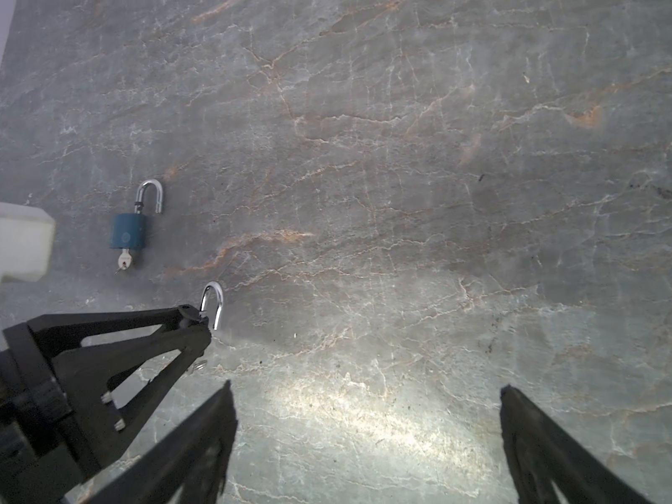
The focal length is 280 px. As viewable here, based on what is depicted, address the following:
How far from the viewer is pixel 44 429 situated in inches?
6.03

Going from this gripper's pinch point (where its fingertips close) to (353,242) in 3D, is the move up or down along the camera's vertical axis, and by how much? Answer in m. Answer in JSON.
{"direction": "up", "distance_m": 0.055}

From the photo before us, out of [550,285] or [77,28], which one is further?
[77,28]

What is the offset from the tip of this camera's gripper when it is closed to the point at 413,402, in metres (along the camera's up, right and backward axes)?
(-0.056, 0.048, -0.109)

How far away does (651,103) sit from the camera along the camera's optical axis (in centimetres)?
15.8

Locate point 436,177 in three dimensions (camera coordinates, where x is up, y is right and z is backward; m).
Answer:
(0.055, 0.079, -0.210)

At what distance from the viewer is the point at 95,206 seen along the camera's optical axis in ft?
1.227

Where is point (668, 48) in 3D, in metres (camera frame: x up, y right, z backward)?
(0.124, 0.217, -0.156)

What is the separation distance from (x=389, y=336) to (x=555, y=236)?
0.437 ft

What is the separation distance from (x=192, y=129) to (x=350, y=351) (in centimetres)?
27.4

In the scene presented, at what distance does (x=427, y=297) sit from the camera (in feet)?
0.676

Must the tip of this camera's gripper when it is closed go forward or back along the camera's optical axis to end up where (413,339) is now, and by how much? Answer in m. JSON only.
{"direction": "forward", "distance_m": 0.113}

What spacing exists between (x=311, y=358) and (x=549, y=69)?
0.274m

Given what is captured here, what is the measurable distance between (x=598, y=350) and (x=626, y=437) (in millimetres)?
47

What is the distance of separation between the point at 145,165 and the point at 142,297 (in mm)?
139

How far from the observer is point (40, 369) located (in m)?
0.160

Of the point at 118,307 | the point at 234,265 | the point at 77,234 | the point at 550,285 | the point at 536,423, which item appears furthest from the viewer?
the point at 77,234

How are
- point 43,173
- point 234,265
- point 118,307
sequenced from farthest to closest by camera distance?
point 43,173
point 118,307
point 234,265

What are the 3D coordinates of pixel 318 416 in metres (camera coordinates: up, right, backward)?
(-0.123, -0.012, -0.234)

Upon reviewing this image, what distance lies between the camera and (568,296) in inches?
6.69

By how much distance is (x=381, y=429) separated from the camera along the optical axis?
8.38 inches

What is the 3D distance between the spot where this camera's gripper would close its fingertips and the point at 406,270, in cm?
13.2

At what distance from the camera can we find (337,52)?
25.6cm

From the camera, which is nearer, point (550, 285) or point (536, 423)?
point (536, 423)

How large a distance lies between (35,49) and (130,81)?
23.4 centimetres

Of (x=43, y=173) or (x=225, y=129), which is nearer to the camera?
(x=225, y=129)

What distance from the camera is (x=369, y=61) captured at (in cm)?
24.2
